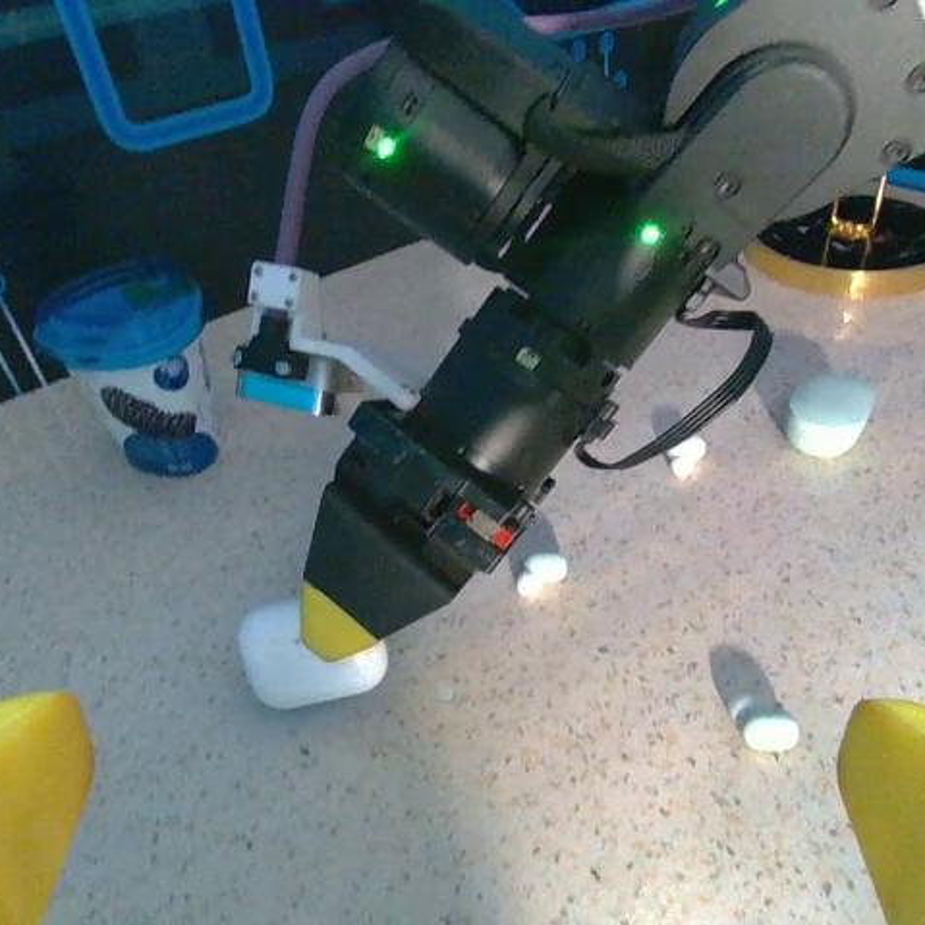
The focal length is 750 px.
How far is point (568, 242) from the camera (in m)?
0.239
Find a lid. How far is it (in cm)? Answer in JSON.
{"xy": [126, 317], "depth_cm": 42.5}
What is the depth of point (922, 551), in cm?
36.0
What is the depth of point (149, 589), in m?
0.396
